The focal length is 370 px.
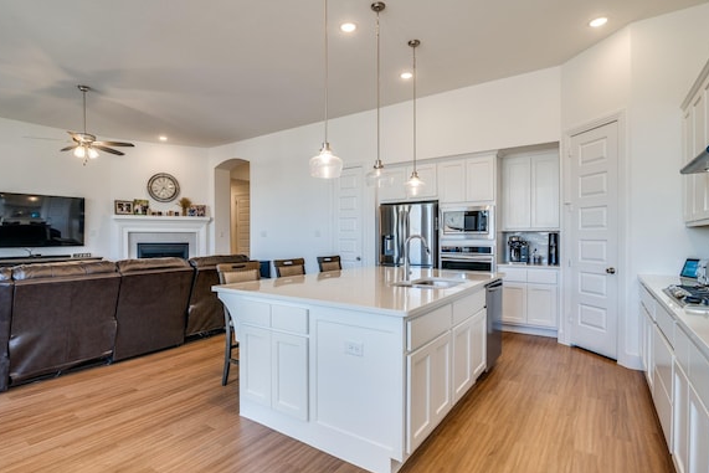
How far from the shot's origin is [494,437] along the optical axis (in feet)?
7.37

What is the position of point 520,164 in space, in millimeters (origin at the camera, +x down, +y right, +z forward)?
(-924, 2134, 4849)

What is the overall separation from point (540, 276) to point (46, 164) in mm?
7776

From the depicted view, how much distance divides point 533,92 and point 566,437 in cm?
367

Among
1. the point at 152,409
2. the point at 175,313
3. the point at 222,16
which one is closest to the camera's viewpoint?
the point at 152,409

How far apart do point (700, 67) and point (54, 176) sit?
8595mm

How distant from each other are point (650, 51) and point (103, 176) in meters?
8.05

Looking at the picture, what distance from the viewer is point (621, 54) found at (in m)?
3.58

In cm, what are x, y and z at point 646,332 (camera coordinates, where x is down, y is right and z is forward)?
(73, 223, 289)

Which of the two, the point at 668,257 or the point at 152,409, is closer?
the point at 152,409

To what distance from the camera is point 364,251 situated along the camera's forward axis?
572 cm

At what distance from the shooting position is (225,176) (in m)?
8.17

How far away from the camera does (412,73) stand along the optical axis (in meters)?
4.36

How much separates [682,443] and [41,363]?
422 centimetres

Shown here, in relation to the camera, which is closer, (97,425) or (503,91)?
(97,425)

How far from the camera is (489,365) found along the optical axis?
3170 mm

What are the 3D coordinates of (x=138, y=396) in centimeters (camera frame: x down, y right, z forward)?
(122, -165, 271)

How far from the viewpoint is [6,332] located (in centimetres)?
271

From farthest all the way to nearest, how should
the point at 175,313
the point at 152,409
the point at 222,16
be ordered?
1. the point at 175,313
2. the point at 222,16
3. the point at 152,409

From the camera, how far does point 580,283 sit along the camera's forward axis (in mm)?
3960

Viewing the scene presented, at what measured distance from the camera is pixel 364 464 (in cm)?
190

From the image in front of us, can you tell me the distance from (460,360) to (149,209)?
6.83 m

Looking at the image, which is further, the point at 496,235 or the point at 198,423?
the point at 496,235
